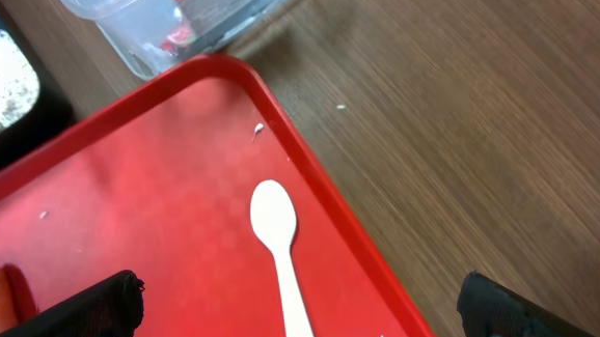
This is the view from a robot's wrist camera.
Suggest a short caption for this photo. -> A lone spoon rests on a bright red tray.
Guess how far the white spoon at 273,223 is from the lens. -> Close to 26 cm.
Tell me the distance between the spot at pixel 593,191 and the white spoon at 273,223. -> 25 cm or so.
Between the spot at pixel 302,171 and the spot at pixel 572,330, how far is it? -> That's roughly 21 cm.
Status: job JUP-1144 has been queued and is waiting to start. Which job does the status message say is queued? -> The queued job is JUP-1144.
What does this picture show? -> A white spoon lies on a red tray on a brown wood-grain surface, with part of a clear plastic container at the top and dark gripper fingers at the lower edges.
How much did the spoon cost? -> The photo doesn't show what the spoon cost, so I can't tell.
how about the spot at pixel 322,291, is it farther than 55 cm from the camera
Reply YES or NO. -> NO
